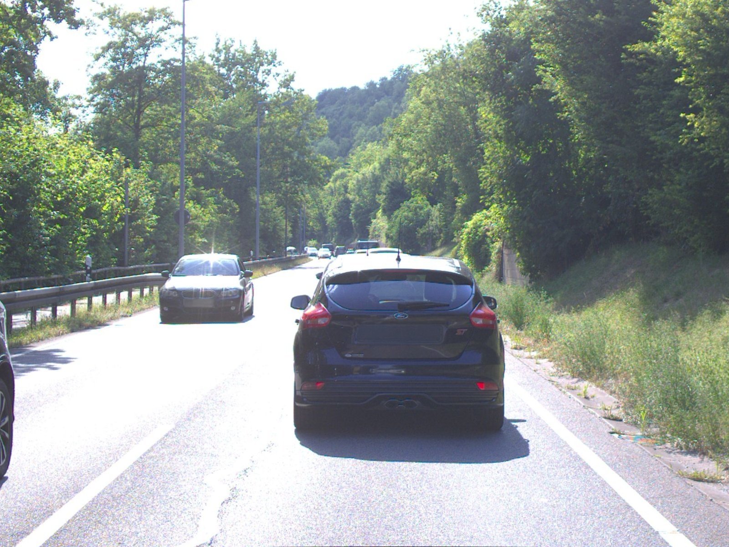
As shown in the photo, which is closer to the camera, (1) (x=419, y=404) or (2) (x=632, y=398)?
(1) (x=419, y=404)

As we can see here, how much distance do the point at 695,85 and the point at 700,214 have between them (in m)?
4.35

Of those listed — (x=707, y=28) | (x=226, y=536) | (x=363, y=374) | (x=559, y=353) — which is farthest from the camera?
(x=707, y=28)

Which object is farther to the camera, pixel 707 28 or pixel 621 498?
pixel 707 28

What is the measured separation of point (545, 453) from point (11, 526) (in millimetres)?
4575

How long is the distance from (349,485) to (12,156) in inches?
1148

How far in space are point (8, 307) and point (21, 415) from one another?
752mm

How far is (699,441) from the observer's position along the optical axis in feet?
39.5

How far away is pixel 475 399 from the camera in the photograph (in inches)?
487

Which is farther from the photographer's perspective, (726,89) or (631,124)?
(631,124)

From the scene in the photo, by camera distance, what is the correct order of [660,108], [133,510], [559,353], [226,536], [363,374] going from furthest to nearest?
[660,108] → [559,353] → [363,374] → [133,510] → [226,536]

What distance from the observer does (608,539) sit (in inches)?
324

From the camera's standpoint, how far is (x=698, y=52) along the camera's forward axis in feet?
77.2

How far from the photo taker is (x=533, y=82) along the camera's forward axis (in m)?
38.2

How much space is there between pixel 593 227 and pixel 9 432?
97.9 ft

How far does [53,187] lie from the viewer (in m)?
42.8

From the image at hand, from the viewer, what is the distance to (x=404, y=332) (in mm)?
12466

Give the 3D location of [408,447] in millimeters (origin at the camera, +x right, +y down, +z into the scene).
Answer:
(331, 1317, 11918)

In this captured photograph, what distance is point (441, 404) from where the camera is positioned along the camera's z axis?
12.4m

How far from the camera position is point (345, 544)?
8010mm

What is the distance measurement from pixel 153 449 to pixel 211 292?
22.7m

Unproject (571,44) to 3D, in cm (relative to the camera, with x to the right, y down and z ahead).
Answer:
(426, -467, 3205)

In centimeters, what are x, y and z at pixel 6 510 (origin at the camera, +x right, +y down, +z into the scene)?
(-212, 139, 928)
